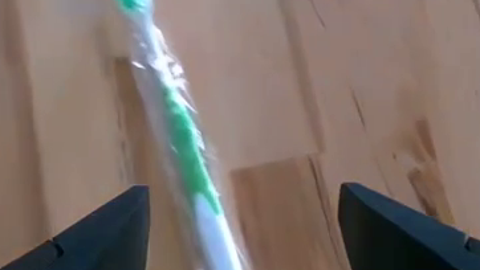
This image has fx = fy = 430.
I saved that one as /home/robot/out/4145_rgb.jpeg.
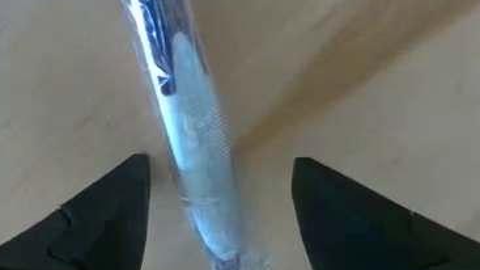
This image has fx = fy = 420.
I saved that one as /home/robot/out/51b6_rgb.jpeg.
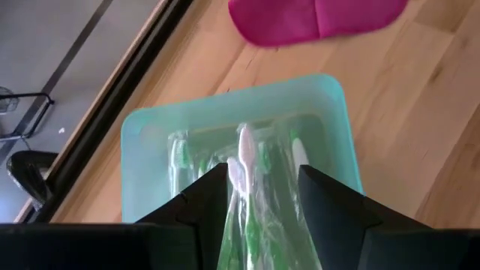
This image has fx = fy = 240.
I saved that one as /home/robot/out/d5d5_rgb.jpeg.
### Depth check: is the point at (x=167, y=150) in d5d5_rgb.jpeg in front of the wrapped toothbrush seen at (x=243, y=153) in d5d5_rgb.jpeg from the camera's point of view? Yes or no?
no

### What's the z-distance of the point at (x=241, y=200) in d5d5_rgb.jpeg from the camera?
approximately 21.0 centimeters

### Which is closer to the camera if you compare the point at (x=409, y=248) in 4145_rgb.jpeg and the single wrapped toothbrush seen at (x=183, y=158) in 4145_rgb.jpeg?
the point at (x=409, y=248) in 4145_rgb.jpeg

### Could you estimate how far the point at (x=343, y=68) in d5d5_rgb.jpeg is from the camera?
approximately 24.6 centimeters

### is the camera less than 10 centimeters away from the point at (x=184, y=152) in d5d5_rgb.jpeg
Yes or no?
no

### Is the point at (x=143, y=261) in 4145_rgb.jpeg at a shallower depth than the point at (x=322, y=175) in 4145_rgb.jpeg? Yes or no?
yes

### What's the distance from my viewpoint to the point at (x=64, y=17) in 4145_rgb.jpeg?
approximately 20.6 centimeters

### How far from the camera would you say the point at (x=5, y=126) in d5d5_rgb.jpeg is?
approximately 150.1 centimeters

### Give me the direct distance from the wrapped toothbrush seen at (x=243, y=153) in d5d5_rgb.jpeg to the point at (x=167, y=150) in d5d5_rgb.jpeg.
approximately 9.0 centimeters

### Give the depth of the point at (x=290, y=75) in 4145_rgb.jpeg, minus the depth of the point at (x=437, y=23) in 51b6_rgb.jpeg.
8.1 centimeters

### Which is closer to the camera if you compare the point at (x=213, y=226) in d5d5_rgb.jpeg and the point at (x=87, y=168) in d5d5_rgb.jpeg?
the point at (x=213, y=226) in d5d5_rgb.jpeg

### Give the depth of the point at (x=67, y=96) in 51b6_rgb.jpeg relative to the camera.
approximately 9.8 centimeters

